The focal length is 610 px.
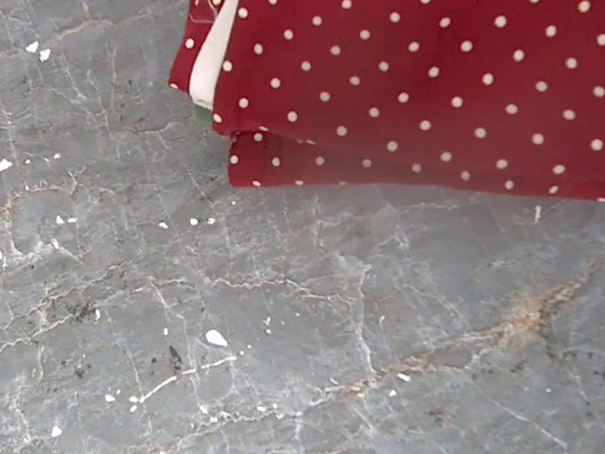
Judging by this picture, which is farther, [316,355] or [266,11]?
[316,355]

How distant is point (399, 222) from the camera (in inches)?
9.94

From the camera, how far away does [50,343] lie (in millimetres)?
248

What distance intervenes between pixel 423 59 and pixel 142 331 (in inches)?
5.80

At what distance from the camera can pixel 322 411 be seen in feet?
0.799

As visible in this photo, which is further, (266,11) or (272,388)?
(272,388)

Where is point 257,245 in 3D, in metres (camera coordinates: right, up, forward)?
(-0.021, -0.007, 0.253)

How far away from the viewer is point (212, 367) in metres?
0.246

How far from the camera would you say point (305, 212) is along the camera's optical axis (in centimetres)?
25.4

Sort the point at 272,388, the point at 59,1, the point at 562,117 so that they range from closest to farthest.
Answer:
the point at 562,117 → the point at 272,388 → the point at 59,1

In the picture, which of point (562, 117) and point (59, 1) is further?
point (59, 1)

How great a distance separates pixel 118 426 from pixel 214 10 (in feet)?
0.521

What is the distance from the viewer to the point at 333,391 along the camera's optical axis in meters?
0.244

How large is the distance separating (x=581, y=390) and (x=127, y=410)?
0.175 meters

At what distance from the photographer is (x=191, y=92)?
0.734ft

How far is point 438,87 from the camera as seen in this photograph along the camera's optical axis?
20.8cm

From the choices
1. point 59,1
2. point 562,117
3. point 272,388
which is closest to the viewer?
point 562,117

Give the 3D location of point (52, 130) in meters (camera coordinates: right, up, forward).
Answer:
(-0.114, 0.041, 0.261)

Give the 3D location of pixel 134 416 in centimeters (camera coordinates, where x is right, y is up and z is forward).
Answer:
(-7.1, -7.3, 24.4)

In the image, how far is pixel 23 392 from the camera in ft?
0.808

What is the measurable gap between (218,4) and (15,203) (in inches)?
4.86

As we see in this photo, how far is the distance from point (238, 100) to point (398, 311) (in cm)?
10.1

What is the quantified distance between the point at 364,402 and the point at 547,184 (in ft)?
0.329
